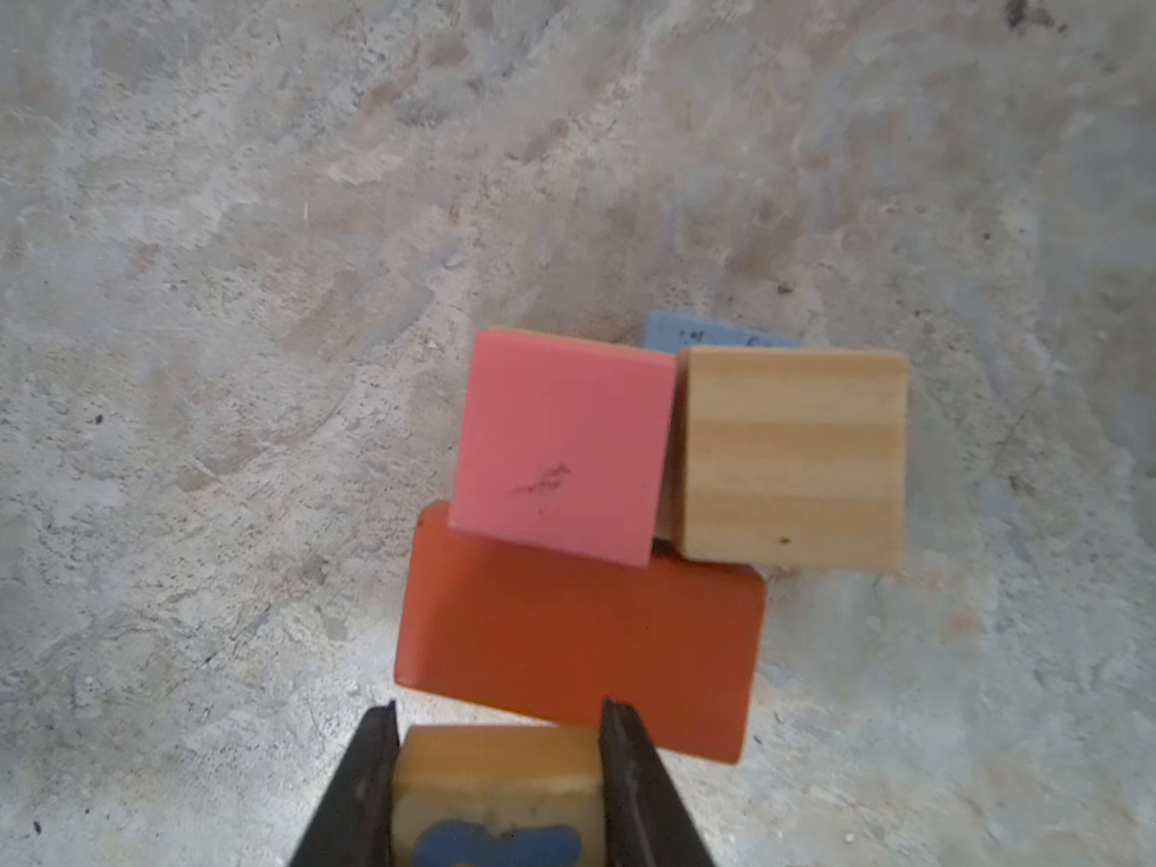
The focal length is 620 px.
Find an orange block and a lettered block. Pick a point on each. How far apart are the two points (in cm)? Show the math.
Orange block: pixel (531, 631), depth ≈ 10.6 cm
Lettered block: pixel (494, 790), depth ≈ 7.9 cm
Offset in the image plane ≈ 1.0 cm
Depth offset = 10.6 − 7.9 = 2.7 cm
Straight-line distance = √(offset in the image plane² + depth offset²) = √(1.0² + 2.7²) = 2.9 cm
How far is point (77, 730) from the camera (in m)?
0.15
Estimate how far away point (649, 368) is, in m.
0.09
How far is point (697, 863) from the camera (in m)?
0.06
